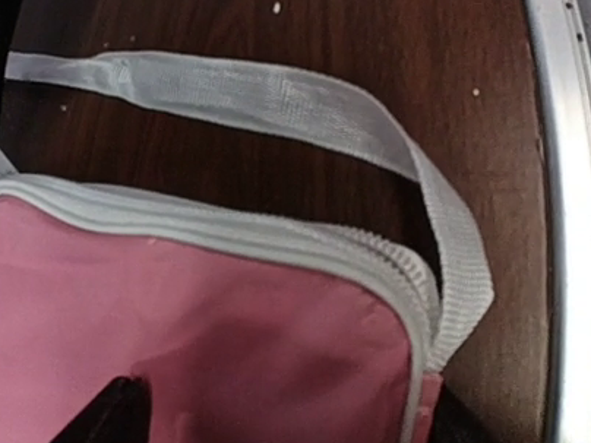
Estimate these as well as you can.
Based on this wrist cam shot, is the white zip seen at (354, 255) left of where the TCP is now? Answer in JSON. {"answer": false}
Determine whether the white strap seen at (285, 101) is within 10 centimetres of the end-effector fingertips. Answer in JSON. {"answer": true}
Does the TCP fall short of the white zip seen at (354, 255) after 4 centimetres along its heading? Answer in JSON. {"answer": false}
